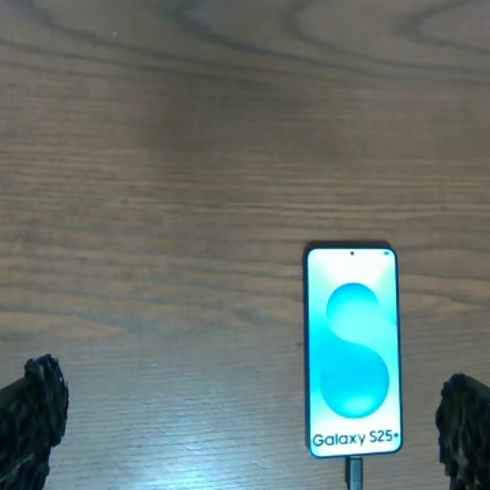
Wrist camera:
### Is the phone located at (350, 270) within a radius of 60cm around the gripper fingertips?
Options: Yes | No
Yes

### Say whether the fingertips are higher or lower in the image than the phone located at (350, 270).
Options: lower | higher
lower

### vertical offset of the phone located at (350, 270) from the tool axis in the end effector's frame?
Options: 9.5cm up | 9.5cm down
9.5cm down

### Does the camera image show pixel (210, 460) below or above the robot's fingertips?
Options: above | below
below

